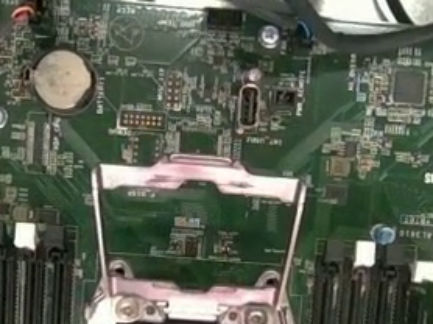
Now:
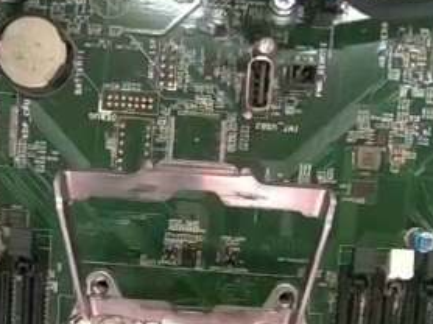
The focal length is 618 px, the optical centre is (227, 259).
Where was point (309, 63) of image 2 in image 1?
[290, 88]
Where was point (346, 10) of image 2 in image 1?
[319, 45]
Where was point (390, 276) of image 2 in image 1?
[356, 263]
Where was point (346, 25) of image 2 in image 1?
[321, 56]
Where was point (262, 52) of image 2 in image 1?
[251, 80]
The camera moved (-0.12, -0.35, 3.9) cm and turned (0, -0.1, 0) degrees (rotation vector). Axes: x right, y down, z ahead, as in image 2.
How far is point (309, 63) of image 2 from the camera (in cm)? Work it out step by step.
Match in image 1: (290, 88)
Lens distortion: small
With the camera's turn undone = (290, 88) rotated by (0, 0.1, 0) degrees = (291, 88)
Shift in y = 88 - 63 = 25 px
Pixels from centre = 88 - 259 = -171 px
Depth = (focal length * move down - pixels from centre * move ahead) / shift = (618 * (-0.35) - (-171) * 3.9) / 25 = (-216.3 - (-666.9)) / 25 = 450.6 / 25 = 18.0 cm
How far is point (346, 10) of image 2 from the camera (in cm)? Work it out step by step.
Match in image 1: (319, 45)
Lens distortion: small
With the camera's turn undone = (319, 45) rotated by (0, 0.1, 0) degrees = (320, 45)
Shift in y = 45 - 10 = 35 px
Pixels from centre = 45 - 259 = -214 px
Depth = (focal length * move down - pixels from centre * move ahead) / shift = (618 * (-0.35) - (-214) * 3.9) / 35 = (-216.3 - (-834.6)) / 35 = 618.3 / 35 = 17.7 cm
